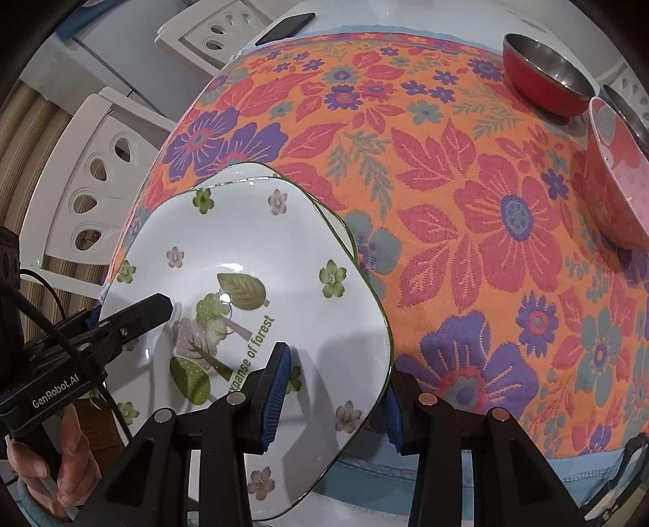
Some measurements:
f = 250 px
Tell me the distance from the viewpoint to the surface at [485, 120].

About 156 millimeters.

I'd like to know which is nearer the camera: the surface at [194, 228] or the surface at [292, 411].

The surface at [292, 411] is closer.

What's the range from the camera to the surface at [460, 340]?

Approximately 137 millimeters.

